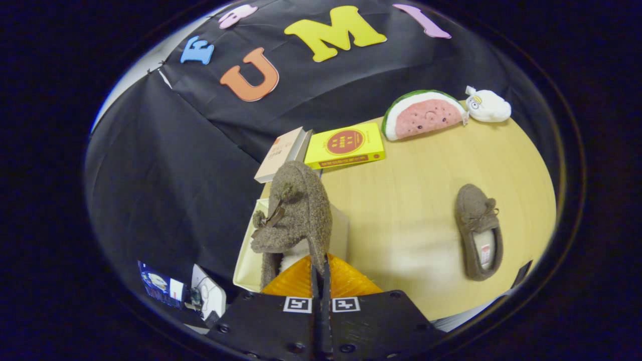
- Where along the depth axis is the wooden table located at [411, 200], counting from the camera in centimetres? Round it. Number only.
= 36
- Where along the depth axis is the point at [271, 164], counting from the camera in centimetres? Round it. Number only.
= 61
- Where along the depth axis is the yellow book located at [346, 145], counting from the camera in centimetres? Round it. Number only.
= 54
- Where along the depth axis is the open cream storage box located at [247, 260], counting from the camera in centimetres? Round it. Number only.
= 32
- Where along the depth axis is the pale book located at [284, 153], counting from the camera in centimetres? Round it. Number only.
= 61
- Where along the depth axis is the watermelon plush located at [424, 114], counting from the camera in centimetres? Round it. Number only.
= 38
